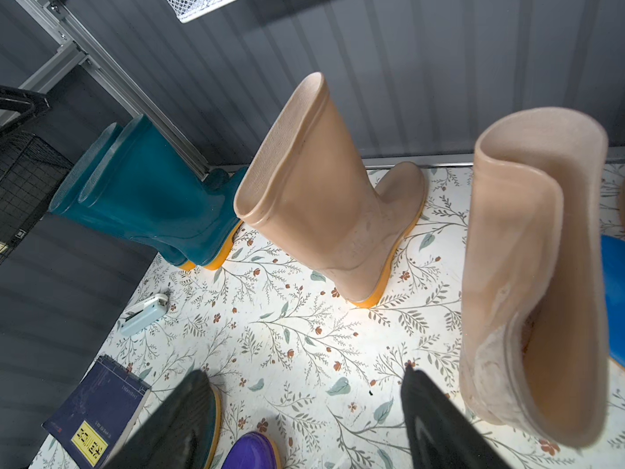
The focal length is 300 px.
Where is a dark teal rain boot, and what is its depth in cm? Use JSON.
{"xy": [143, 189], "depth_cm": 48.3}
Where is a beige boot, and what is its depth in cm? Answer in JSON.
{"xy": [306, 196], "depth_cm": 28.7}
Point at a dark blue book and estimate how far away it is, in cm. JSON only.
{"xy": [93, 420], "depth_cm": 52.9}
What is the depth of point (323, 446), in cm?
36.8
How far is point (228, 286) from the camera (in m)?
0.582
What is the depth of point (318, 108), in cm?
29.2
